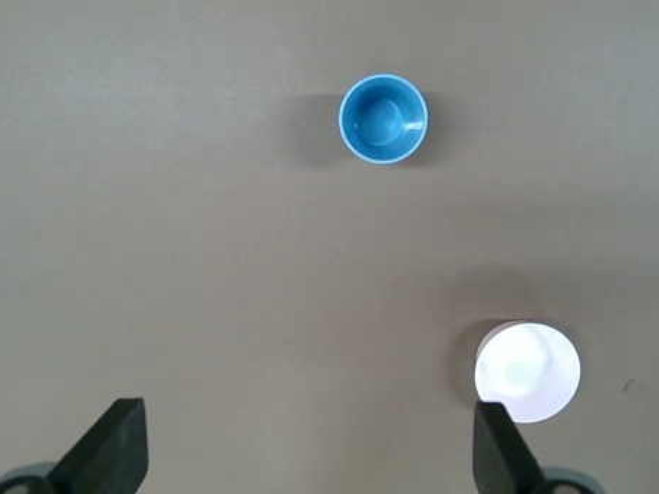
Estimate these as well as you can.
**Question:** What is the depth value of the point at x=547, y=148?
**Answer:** Roughly 61.9 cm

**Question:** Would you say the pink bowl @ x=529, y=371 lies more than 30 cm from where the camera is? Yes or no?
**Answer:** Yes

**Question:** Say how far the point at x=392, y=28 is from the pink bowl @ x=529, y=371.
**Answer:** Roughly 43.2 cm

